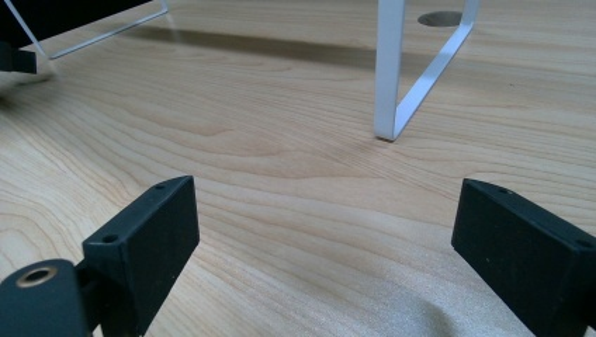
The z-distance from the camera to the surface at (392, 125) is 8.7 in.
The z-distance from the camera to the surface at (454, 256) is 6.1 in.
The z-distance from the camera to the surface at (470, 135) is 8.8 in.
The z-distance from the camera to the surface at (33, 259) is 7.5 in.
